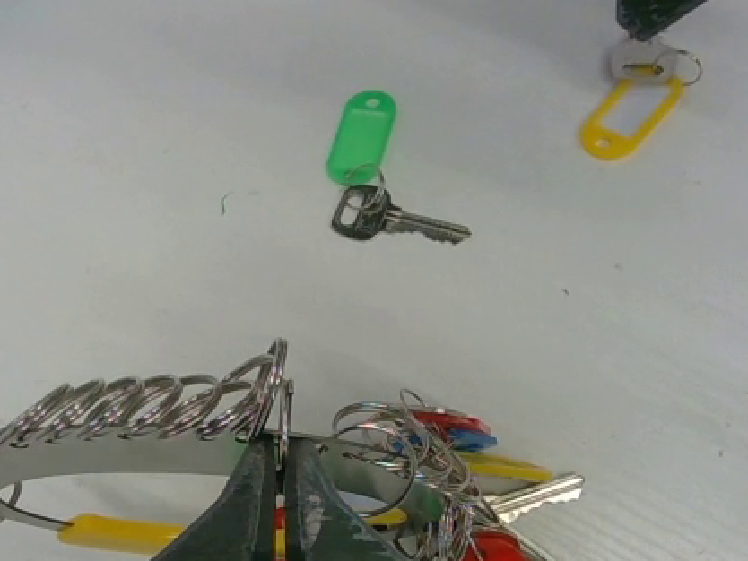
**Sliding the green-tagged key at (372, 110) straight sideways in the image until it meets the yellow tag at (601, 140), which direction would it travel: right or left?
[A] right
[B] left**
[A]

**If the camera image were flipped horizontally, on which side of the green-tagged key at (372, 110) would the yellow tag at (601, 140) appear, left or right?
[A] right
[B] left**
[B]

